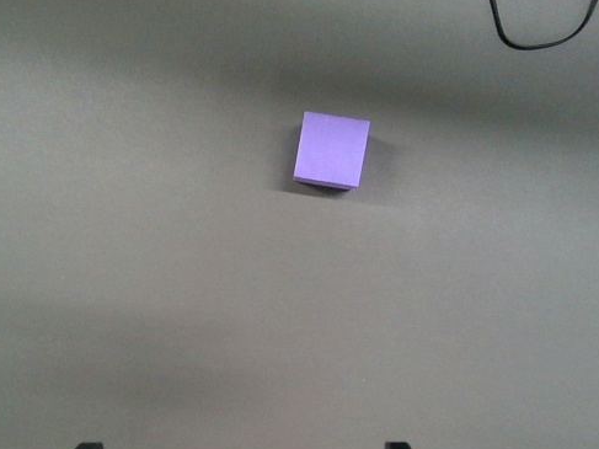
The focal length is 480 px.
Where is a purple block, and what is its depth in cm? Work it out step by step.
Location: (332, 142)
Edge pixels: (325, 185), (337, 117)
Apparent size = sqrt((337 - 325)^2 + (185 - 117)^2) = 69 px
Physical size: about 6.1 cm
Distance from the camera = focal length * physical size / apparent size = 480 * 6.1 / 69 = 42.4 cm
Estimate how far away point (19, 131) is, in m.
0.512
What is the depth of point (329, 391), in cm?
53.3
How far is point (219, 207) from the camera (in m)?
0.510
